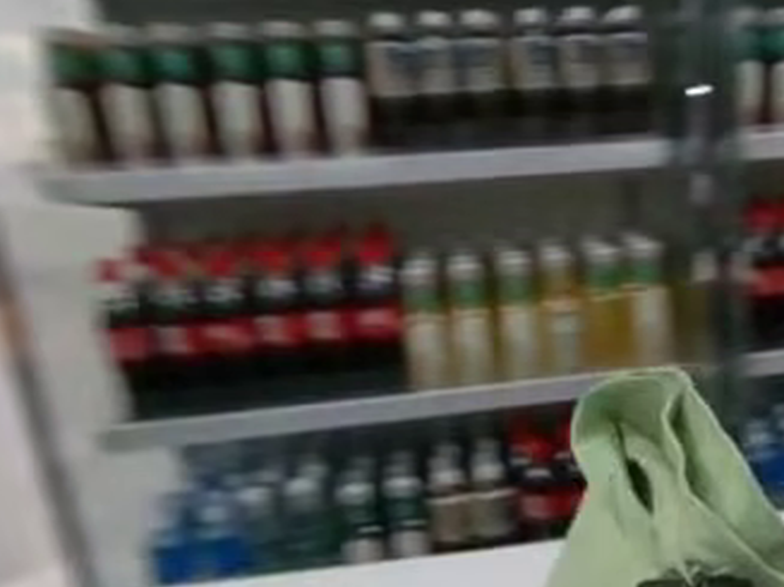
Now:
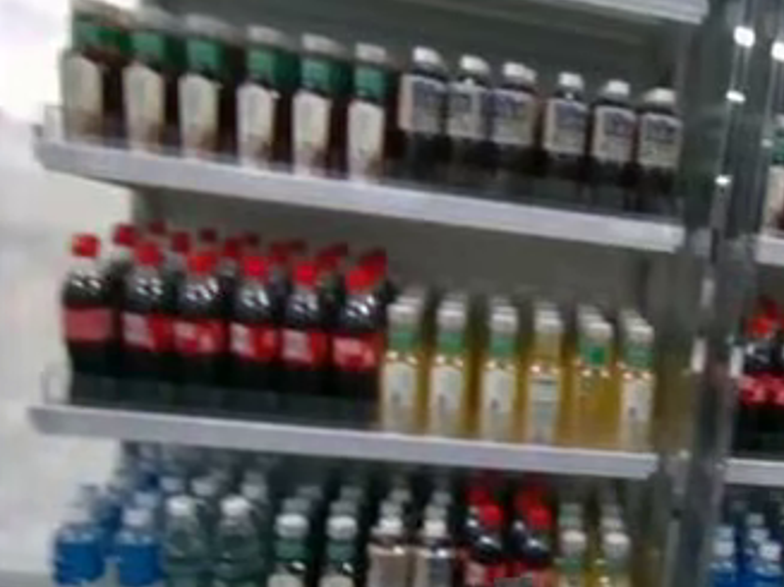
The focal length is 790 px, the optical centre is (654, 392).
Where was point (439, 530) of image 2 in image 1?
[490, 472]
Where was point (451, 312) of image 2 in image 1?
[462, 265]
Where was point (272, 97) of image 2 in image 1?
[246, 90]
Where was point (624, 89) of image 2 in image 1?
[586, 14]
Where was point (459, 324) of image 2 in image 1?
[471, 275]
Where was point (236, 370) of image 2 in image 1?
[272, 360]
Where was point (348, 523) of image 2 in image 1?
[404, 482]
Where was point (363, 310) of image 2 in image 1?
[378, 280]
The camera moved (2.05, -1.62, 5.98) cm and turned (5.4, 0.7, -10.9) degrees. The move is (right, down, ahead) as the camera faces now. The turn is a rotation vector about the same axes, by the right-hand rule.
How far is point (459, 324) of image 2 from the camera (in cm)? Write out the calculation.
Same point in image 1: (471, 275)
Lens distortion: small
Without the rotation = (471, 275) rotated by (-5.4, -0.7, 10.9) degrees = (481, 317)
Disparity in x = 481 - 459 = 22 px
Pixels from centre = 481 - 654 = -173 px
Depth = (focal length * move right - pixels from centre * move ahead) / disparity = (790 * 2.05 - (-173) * 5.98) / 22 = (1619.5 - (-1034.54)) / 22 = 2654.04 / 22 = 120.6 cm
